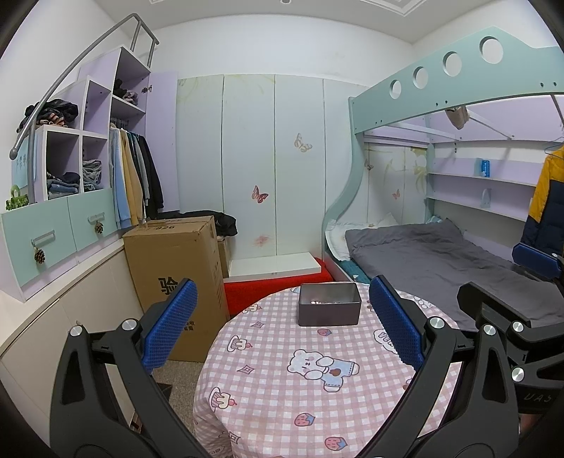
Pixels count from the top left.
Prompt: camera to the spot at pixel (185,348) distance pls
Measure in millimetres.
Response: About 991 millimetres

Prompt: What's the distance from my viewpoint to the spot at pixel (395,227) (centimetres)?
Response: About 153.0 centimetres

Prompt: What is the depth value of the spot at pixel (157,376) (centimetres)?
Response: About 83.1 centimetres

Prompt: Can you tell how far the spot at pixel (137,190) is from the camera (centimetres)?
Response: About 104.9 centimetres

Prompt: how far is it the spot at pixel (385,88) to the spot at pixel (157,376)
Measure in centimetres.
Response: About 218.2 centimetres

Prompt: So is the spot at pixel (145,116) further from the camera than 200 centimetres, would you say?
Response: Nope

